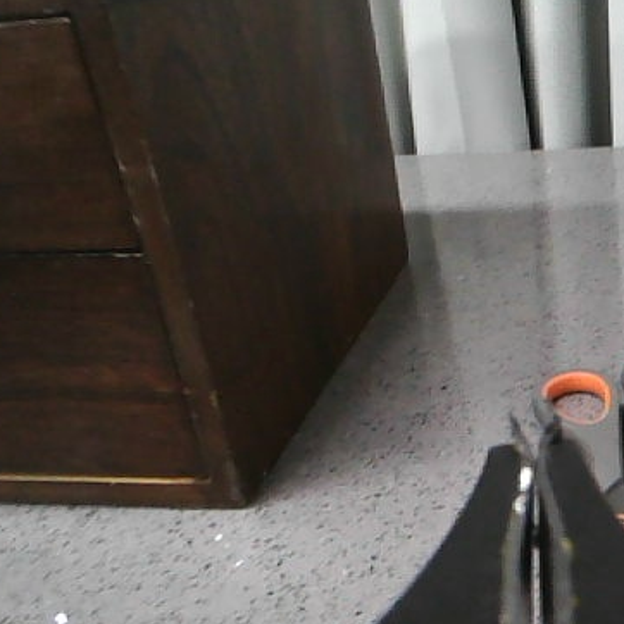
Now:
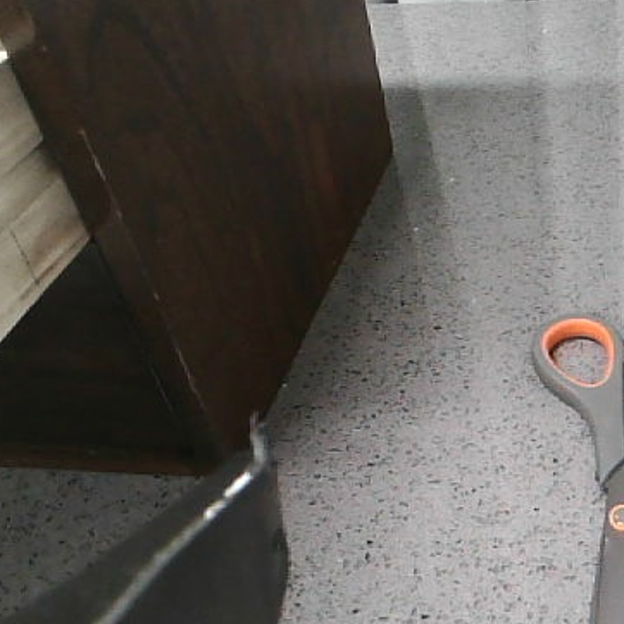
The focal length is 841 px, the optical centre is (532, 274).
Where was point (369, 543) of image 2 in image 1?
[374, 558]
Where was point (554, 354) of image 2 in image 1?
[554, 403]
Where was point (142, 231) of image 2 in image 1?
[185, 241]
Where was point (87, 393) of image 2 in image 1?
[115, 413]
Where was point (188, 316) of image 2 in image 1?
[217, 331]
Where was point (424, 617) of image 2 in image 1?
hidden
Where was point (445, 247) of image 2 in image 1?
[453, 327]
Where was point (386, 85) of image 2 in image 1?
[405, 209]
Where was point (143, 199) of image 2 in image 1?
[190, 214]
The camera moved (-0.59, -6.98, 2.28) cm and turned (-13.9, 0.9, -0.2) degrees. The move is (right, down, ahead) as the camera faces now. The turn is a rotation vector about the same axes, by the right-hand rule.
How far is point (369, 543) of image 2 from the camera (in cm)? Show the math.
In image 1: (374, 558)
Lens distortion: small
Without the rotation = (374, 558) rotated by (13.9, -0.9, 0.2) degrees = (368, 344)
Shift in y = 344 - 543 = -199 px
Pixels from centre = 344 - 274 = 70 px
Depth = (focal length * move down - pixels from centre * move ahead) / shift = (841 * (-6.98) - 70 * 2.28) / (-199) = (-5870.18 - 159.6) / (-199) = -6029.78 / (-199) = 30.3 cm
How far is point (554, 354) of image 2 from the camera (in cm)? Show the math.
In image 1: (554, 403)
Lens distortion: small
Without the rotation = (554, 403) rotated by (13.9, -0.9, 0.2) degrees = (541, 198)
Shift in y = 198 - 354 = -156 px
Pixels from centre = 198 - 274 = -76 px
Depth = (focal length * move down - pixels from centre * move ahead) / shift = (841 * (-6.98) - (-76) * 2.28) / (-156) = (-5870.18 - (-173.28)) / (-156) = -5696.9 / (-156) = 36.5 cm
